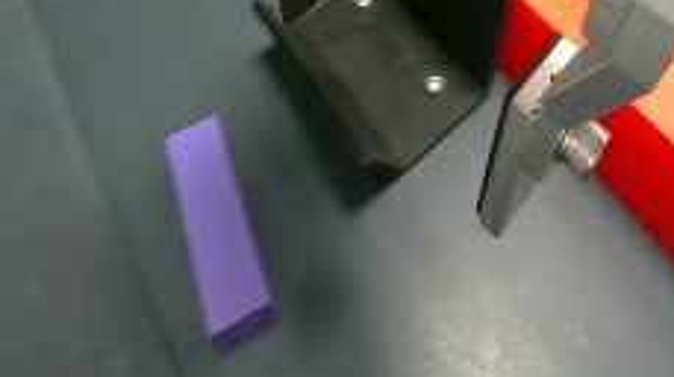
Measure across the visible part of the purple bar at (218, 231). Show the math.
Real size ≈ 3.2 cm
Edge pixels: (187, 239), (247, 224)
Apparent size = sqrt((247 - 187)^2 + (239 - 224)^2) = 62 px
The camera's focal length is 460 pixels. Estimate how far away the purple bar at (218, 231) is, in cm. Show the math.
Distance from the camera = focal length * real size / apparent size = 460 * 3.2 / 62 = 23.7 cm
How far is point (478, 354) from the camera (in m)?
0.237
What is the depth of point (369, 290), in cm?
25.2
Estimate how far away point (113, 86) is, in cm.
31.4
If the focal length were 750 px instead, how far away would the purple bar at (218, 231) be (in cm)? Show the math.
Distance from the camera = focal length * real size / apparent size = 750 * 3.2 / 62 = 38.7 cm
